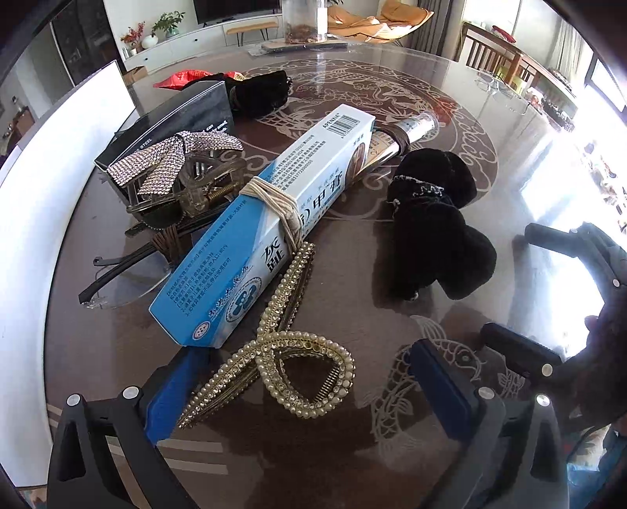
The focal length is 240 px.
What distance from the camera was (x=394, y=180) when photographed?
123 mm

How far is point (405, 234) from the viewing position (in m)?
0.103

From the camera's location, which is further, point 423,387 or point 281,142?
point 281,142

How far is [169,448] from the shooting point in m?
0.089

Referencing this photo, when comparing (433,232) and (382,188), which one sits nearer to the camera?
(433,232)

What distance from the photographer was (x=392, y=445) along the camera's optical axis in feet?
0.301

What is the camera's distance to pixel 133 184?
9.5cm

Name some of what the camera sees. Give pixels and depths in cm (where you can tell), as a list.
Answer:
- blue box (266, 235): 9.2 cm
- soft black bow (435, 227): 9.2 cm
- pearl hair clip (281, 368)
- glossy bench (392, 470): 8.6 cm

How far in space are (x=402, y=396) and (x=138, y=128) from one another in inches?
8.44

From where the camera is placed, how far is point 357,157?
0.123m

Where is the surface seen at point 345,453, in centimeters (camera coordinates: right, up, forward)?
(1.9, -8.8, 9.1)

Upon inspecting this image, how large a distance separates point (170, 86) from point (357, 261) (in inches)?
9.85

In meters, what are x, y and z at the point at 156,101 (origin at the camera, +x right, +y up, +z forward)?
(-0.222, 0.253, 0.237)

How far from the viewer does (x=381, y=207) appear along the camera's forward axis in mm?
145

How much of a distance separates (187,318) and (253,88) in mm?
191

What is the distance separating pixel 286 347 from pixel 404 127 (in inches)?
6.60

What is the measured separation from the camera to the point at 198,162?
0.113 meters

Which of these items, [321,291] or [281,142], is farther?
[281,142]
